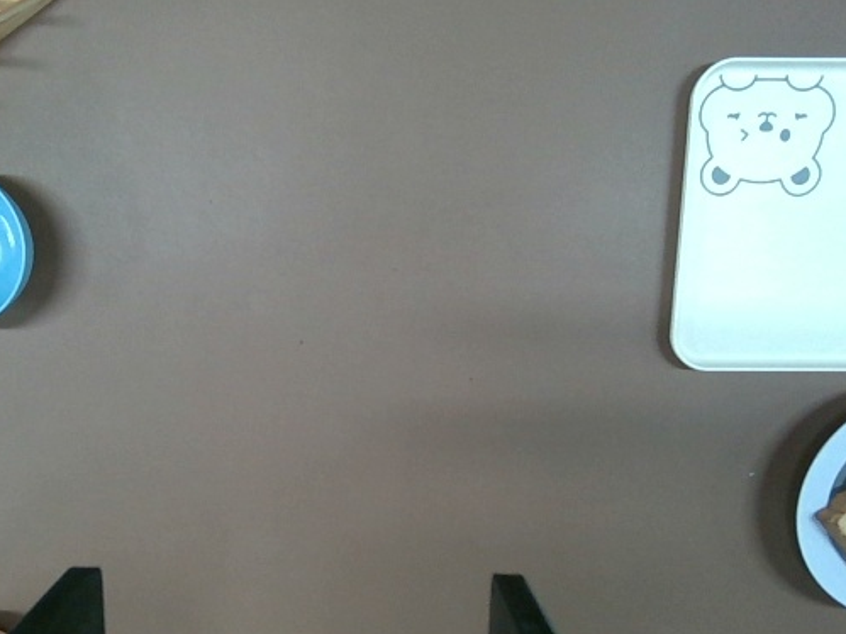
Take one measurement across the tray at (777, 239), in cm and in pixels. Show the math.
True span ≈ 26.7 cm
Opposite edges: (773, 60), (773, 368)
Span in pixels = 368 - 60 = 308 px
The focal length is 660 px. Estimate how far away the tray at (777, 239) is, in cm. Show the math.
Distance = focal length * true span / span in pixels = 660 * 26.7 / 308 = 57.2 cm
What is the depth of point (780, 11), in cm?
54.9
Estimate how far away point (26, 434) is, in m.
0.61
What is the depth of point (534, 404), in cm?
60.3
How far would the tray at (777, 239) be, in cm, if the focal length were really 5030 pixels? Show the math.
Distance = focal length * true span / span in pixels = 5030 * 26.7 / 308 = 436.0 cm
